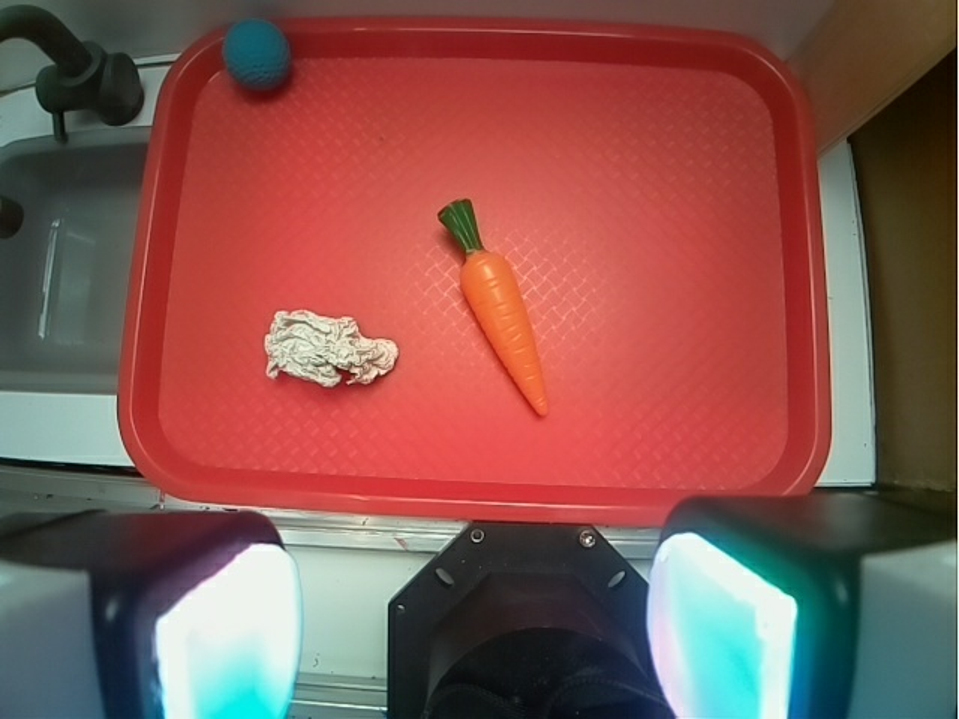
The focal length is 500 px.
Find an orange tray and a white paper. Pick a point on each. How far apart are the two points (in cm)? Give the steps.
Orange tray: pixel (643, 225), depth ≈ 30.1 cm
White paper: pixel (327, 348), depth ≈ 27.1 cm
Gap in the image plane ≈ 20.1 cm
Depth gap = 30.1 − 27.1 = 3.0 cm
Distance = √(gap in the image plane² + depth gap²) = √(20.1² + 3.0²) = 20.3 cm
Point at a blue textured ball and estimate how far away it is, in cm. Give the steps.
Location: (258, 54)
Edge pixels: (224, 56), (291, 56)
Apparent size = 291 − 224 = 67 px
Physical size ≈ 4.2 cm
Depth = focal length × physical size ÷ apparent size = 500 × 4.2 ÷ 67 = 31.3 cm
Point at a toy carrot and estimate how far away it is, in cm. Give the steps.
Location: (501, 310)
Edge pixels: (448, 203), (546, 399)
Apparent size = √((546 − 448)² + (399 − 203)²) = 219 px
Physical size ≈ 12.5 cm
Depth = focal length × physical size ÷ apparent size = 500 × 12.5 ÷ 219 = 28.5 cm
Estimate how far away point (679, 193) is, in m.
0.30
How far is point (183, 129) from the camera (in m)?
0.31
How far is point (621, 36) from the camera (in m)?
0.30
